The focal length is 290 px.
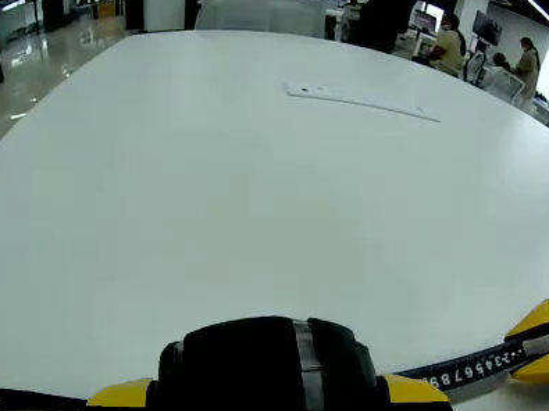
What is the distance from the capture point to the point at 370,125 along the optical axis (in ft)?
1.292

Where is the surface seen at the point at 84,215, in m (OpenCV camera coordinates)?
(-0.161, 0.005, 0.212)

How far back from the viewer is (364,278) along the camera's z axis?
0.203 meters

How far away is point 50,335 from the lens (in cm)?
13.6

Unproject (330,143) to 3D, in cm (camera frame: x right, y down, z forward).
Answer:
(6.4, -7.3, 33.5)

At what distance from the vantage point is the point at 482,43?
286.1 centimetres

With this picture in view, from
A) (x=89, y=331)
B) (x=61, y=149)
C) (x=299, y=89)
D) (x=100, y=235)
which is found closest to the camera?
(x=89, y=331)

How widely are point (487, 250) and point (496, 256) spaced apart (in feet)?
0.049

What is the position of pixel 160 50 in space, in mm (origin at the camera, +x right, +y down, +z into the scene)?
(-268, -373, 595)

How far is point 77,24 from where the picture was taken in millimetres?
3671

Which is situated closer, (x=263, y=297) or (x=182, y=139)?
(x=263, y=297)

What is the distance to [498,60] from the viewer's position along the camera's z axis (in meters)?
2.703

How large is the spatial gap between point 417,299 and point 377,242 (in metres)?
0.058

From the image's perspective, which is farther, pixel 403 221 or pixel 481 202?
pixel 481 202

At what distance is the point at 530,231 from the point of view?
285mm

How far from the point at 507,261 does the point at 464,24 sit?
4.905 meters

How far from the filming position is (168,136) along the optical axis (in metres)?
0.307

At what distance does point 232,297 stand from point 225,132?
0.205 metres

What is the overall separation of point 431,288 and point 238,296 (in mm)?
149

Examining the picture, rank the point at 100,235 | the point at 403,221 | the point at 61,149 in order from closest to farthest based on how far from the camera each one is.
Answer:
1. the point at 100,235
2. the point at 403,221
3. the point at 61,149

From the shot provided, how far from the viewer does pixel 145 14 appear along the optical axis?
3.705 meters

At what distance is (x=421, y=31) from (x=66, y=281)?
408.6cm

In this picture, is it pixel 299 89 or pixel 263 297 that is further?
pixel 299 89
